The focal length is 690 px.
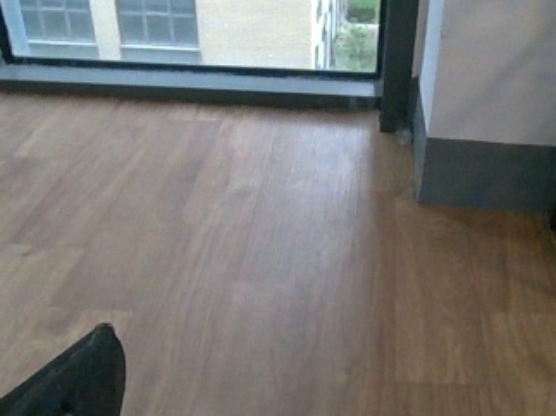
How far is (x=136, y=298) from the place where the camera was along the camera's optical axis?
0.90 metres

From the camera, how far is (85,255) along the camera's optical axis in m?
0.98

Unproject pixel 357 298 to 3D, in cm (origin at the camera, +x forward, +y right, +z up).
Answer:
(86.8, 10.1, -11.4)

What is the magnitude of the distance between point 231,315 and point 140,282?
0.14 metres

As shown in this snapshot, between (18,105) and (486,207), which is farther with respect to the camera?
(18,105)

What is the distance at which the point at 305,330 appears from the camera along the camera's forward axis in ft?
2.70

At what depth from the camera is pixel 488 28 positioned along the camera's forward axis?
0.89 meters

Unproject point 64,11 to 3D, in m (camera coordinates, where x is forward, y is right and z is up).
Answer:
(1.539, -0.464, 0.431)

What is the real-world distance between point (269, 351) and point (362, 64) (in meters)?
0.86

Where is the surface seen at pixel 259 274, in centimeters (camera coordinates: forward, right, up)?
(91.9, -2.4, -8.8)

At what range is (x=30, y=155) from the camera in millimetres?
1249

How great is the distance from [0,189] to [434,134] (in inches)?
27.42

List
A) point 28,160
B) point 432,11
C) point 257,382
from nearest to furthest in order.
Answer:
point 257,382 < point 432,11 < point 28,160

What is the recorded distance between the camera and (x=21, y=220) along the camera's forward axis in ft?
3.50

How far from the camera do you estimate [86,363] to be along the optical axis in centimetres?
9.1

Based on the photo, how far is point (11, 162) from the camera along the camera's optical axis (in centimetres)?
122.7

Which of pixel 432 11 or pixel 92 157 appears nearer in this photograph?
pixel 432 11

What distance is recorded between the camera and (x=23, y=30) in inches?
62.01

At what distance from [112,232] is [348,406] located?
467mm

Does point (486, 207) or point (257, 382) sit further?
point (486, 207)

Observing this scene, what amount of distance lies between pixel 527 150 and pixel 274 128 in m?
0.50

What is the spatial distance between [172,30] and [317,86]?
35.0cm

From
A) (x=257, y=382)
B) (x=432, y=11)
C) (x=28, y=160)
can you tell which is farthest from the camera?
(x=28, y=160)
